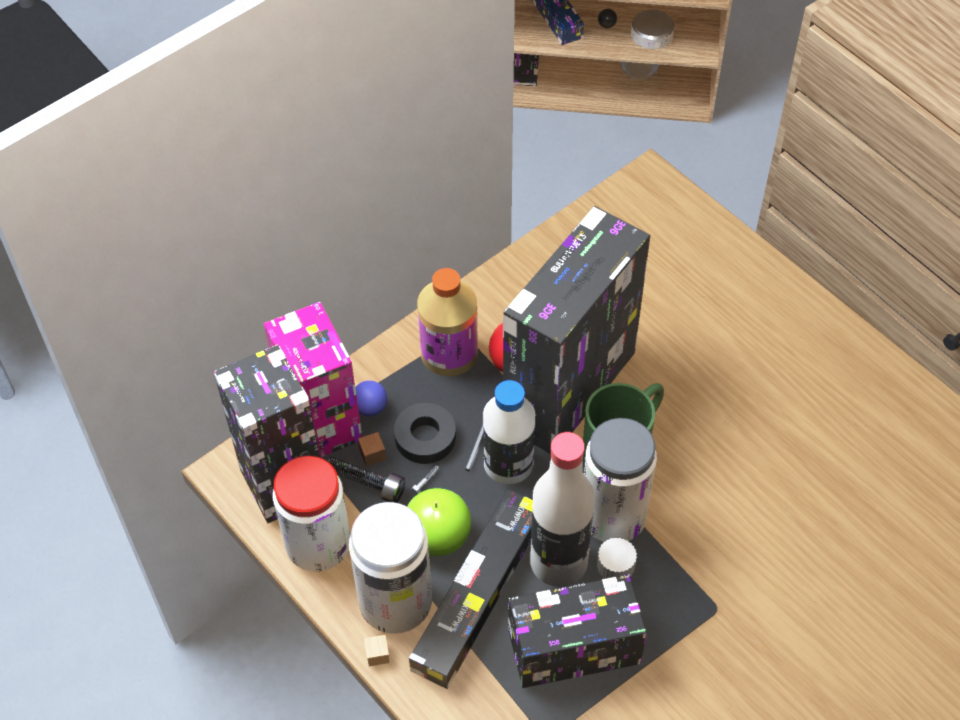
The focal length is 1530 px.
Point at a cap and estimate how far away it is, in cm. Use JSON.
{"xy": [616, 558], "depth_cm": 157.6}
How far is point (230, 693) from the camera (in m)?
2.487
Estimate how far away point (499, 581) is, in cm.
155.3
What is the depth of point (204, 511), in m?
2.318
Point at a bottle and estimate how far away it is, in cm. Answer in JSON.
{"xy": [508, 434], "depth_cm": 157.3}
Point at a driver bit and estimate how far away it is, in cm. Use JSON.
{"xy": [475, 450], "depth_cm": 167.2}
